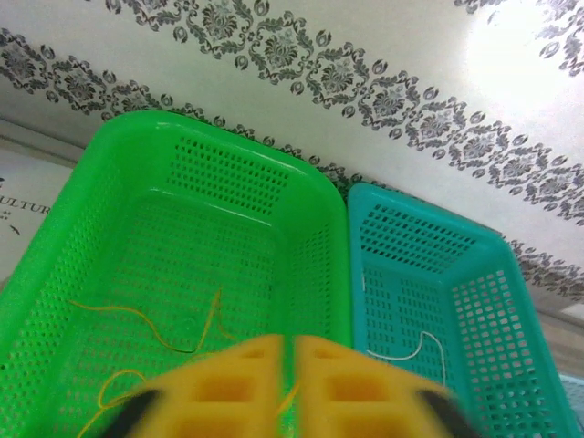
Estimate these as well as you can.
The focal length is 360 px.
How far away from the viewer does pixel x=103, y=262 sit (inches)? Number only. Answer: 13.7
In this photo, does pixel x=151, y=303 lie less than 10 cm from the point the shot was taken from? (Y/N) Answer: N
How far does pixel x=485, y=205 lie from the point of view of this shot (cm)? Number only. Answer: 46.2
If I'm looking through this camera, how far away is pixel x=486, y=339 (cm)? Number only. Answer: 45.9
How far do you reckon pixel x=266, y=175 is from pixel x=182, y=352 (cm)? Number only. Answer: 20.9
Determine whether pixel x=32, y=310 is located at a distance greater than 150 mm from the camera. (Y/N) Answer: Y
